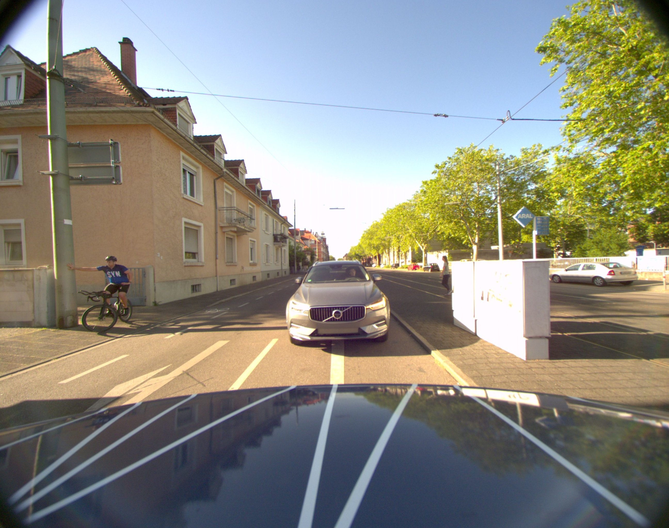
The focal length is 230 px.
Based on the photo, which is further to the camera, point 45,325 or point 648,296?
point 648,296

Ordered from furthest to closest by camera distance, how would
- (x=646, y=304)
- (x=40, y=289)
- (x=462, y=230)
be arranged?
(x=462, y=230), (x=646, y=304), (x=40, y=289)

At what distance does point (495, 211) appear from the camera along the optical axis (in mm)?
28800

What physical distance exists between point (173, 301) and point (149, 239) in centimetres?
283

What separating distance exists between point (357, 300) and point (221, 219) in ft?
43.5

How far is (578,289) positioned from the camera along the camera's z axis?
12.8 meters

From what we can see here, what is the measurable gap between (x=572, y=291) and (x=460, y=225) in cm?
2399

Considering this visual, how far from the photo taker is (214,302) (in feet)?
35.9

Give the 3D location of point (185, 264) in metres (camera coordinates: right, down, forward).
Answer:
(-7.36, -0.11, 11.47)

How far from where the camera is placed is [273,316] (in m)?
7.90

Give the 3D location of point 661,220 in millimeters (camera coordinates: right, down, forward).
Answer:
(56258, -8042, 40605)

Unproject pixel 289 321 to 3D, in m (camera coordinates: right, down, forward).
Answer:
(-0.79, 0.95, 4.02)

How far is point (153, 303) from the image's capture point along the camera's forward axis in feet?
30.1

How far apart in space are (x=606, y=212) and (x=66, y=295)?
2348 inches

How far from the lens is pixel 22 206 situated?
9.19m

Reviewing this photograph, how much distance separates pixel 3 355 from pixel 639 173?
23.5 m

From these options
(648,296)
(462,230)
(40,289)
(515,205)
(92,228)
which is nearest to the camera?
(40,289)

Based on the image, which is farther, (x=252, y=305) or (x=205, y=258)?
(x=205, y=258)

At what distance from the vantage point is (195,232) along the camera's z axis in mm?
12356

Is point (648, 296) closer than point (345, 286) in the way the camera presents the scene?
No

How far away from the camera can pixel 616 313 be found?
21.3 feet

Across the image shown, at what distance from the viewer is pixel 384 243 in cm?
7037

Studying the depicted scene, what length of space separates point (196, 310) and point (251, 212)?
13000 millimetres
